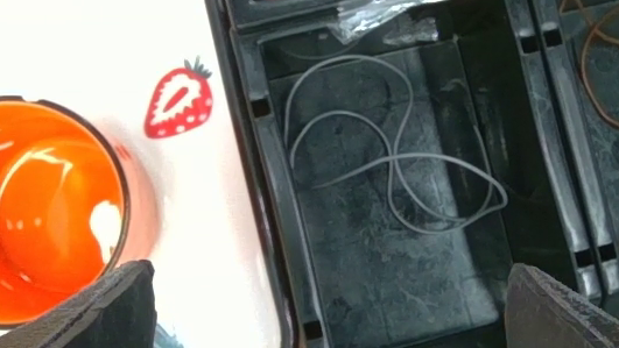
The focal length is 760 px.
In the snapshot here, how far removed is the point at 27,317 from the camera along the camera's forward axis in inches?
11.35

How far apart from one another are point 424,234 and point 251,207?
87 millimetres

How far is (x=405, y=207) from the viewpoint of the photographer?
0.376 metres

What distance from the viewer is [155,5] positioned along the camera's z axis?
14.75 inches

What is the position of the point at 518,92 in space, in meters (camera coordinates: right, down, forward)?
(0.087, -0.034, 0.314)

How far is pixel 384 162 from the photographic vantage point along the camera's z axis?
37.7 cm

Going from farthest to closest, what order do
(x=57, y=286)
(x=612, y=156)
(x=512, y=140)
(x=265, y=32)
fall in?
1. (x=612, y=156)
2. (x=57, y=286)
3. (x=512, y=140)
4. (x=265, y=32)

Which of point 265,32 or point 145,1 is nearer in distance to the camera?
point 265,32

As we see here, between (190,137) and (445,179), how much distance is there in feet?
0.419

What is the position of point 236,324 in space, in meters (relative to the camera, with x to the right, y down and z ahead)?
(-0.035, 0.073, 0.366)

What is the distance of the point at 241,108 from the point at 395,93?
3.04 inches

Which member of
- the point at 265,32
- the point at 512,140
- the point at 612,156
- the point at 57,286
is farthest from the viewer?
the point at 612,156

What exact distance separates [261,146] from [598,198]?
13.6 centimetres

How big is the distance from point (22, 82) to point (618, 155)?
0.299m

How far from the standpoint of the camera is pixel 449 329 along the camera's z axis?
37.2cm

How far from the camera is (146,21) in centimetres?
37.5

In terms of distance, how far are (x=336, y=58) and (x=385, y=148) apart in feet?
0.166

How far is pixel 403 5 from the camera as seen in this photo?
0.300 metres

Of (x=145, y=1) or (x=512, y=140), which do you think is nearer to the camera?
(x=512, y=140)

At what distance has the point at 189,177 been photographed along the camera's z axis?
37.2cm

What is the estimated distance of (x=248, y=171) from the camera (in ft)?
1.216

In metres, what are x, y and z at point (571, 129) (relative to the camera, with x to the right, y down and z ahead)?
(0.105, -0.018, 0.301)
